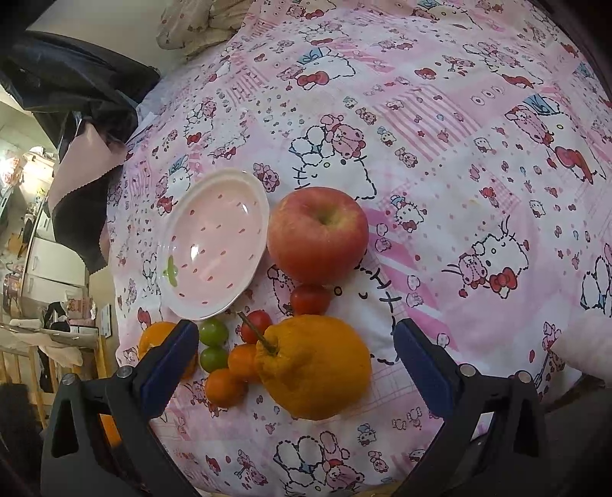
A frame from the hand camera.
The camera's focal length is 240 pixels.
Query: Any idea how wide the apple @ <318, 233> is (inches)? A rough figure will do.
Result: 3 inches.
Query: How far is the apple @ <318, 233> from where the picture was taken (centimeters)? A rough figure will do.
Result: 16 centimeters.
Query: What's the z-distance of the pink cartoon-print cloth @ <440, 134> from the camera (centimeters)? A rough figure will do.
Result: 18 centimeters.
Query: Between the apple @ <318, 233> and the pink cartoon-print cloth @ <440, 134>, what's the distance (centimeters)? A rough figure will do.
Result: 17 centimeters.
